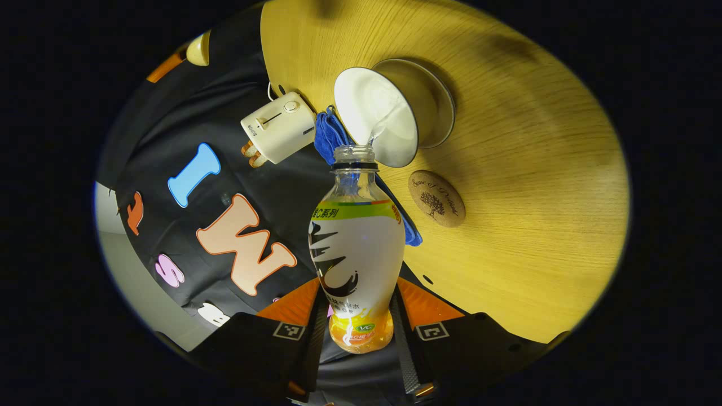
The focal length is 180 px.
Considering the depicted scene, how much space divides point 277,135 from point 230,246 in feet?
1.630

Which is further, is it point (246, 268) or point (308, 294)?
point (246, 268)

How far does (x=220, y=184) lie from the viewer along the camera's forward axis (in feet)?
1.639

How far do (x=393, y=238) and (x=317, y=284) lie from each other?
0.068 m

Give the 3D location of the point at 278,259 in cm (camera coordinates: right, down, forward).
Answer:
(-28.4, 20.5, 55.5)

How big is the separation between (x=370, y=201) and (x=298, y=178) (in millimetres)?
527

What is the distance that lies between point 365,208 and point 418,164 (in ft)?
0.382

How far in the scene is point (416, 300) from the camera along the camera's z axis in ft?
0.298

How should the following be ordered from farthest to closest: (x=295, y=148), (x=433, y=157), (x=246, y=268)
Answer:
(x=246, y=268), (x=295, y=148), (x=433, y=157)

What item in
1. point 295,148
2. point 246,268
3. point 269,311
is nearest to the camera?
point 269,311

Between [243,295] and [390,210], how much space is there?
0.764 m

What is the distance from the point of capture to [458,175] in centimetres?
14.0

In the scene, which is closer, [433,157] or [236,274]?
[433,157]

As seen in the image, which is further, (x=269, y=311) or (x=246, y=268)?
(x=246, y=268)

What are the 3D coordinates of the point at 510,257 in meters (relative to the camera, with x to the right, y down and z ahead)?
(0.154, 0.060, 0.131)

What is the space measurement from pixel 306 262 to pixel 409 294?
21.76 inches

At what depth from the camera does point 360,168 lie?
9.3cm

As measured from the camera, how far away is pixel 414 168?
7.35 inches

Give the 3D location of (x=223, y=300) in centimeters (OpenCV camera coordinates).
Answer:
(-60.2, 46.5, 50.6)

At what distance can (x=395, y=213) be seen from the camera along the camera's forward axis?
0.308 feet

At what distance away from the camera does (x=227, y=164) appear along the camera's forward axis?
50.5cm

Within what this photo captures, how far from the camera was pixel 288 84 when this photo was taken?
0.994ft

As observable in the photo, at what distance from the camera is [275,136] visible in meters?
0.287
